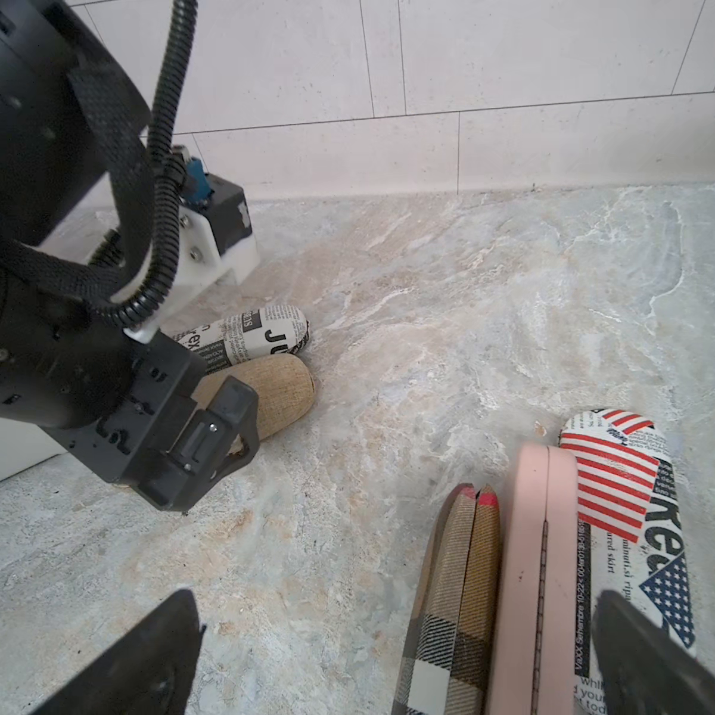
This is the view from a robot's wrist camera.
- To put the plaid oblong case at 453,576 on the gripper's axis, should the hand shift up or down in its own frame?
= down
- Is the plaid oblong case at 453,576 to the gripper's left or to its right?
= right
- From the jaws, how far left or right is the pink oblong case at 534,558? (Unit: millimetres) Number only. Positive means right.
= 65
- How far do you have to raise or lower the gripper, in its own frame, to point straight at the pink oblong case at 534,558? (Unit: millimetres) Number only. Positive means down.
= 61
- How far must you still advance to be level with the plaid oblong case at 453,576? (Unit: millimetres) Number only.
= 70
